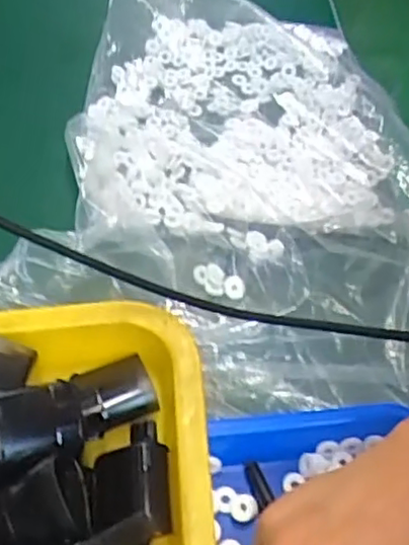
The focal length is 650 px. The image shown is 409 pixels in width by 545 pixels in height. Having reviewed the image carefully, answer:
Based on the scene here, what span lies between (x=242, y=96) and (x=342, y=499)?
0.355m

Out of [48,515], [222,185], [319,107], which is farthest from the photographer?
[319,107]

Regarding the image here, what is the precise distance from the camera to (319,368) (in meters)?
0.402

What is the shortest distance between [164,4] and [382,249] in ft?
1.001

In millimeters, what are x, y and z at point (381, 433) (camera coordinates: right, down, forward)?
(102, 92, 376)

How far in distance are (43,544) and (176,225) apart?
9.29 inches

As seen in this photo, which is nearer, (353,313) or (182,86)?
(353,313)

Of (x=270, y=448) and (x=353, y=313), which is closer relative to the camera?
(x=270, y=448)

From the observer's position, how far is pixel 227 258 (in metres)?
0.453

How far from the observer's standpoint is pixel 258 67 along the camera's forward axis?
57.5 centimetres

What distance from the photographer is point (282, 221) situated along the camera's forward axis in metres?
0.461

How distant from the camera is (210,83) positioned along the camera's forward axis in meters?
0.558

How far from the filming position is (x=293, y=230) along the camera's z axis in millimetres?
457

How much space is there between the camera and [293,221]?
461mm

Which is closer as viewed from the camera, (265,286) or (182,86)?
(265,286)

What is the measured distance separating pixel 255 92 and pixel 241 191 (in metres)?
0.127

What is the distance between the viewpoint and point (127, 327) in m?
0.368

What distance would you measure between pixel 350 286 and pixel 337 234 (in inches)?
1.57

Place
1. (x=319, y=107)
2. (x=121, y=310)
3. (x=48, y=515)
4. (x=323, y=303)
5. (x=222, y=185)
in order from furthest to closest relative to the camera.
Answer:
(x=319, y=107) > (x=222, y=185) > (x=323, y=303) > (x=121, y=310) > (x=48, y=515)

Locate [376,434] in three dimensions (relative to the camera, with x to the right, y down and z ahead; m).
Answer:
(0.099, 0.093, 0.376)

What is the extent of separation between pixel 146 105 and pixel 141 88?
0.023 metres

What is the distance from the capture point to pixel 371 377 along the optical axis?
40.1cm

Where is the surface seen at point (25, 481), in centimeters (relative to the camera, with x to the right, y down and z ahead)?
(-8.3, 9.7, 31.0)
